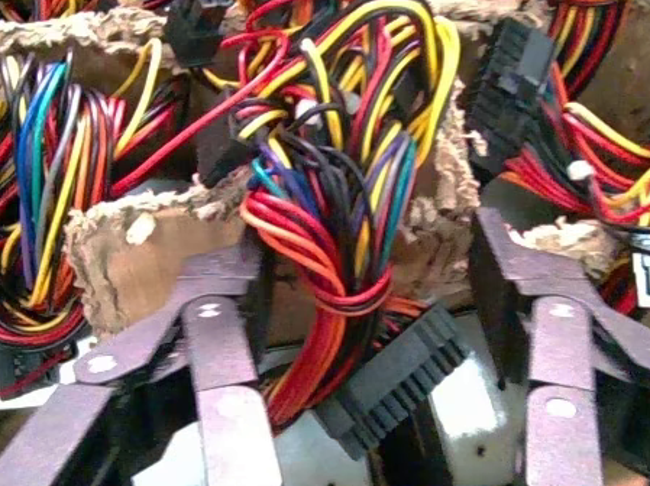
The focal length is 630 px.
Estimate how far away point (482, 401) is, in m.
0.223
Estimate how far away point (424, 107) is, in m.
0.154
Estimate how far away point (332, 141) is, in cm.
14.3
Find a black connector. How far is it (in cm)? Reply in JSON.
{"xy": [371, 402], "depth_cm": 17.2}
